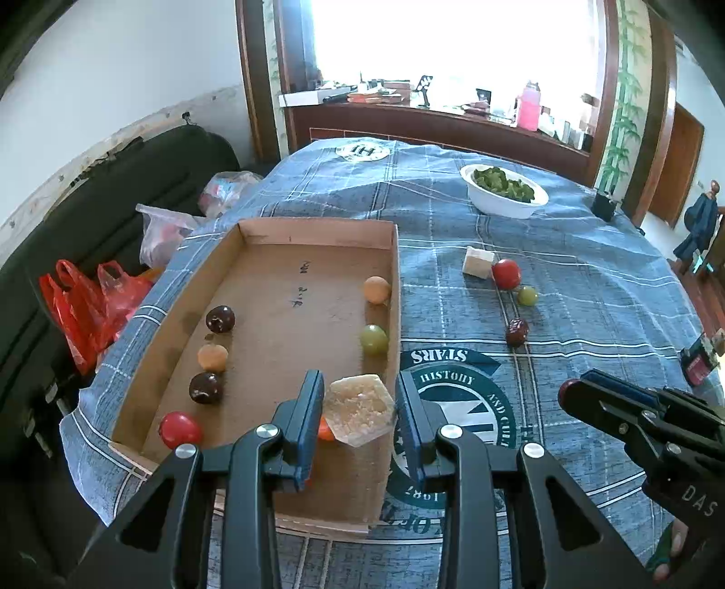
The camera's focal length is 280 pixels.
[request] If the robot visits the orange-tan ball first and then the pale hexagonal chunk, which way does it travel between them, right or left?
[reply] Right
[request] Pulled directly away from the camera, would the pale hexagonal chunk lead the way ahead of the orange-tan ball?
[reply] No
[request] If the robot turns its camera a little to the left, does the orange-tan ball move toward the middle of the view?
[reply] Yes
